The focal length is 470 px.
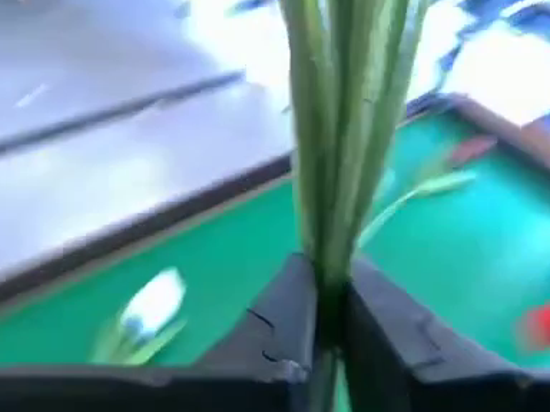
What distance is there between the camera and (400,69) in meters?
0.092

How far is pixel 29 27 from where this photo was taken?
8.391ft

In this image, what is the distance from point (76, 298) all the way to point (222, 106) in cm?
197.1

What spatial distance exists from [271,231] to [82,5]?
114.14 inches

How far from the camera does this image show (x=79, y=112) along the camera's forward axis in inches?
83.09

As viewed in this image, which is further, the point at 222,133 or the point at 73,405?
the point at 222,133

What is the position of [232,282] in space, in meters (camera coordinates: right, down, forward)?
(-0.045, 0.081, 0.494)

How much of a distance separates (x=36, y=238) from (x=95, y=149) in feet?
1.672

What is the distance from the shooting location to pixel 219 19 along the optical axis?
3.026 metres

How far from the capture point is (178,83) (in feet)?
7.919

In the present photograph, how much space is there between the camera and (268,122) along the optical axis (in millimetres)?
2290

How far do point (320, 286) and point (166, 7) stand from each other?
10.797 feet

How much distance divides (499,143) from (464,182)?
0.130m

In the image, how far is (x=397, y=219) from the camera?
0.611 meters

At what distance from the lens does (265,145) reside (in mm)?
2161

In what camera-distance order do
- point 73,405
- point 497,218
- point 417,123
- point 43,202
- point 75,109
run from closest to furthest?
point 73,405
point 497,218
point 417,123
point 43,202
point 75,109

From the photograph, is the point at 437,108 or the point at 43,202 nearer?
the point at 437,108

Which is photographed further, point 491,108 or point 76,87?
point 76,87

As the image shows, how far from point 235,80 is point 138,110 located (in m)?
0.591

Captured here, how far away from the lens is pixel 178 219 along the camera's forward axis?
53.3cm

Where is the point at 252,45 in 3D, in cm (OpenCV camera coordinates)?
(-12.4, -89.4, 256.2)

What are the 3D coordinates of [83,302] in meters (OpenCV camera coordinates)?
(-0.185, 0.094, 0.449)

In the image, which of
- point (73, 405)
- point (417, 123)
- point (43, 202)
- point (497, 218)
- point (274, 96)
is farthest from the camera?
point (274, 96)
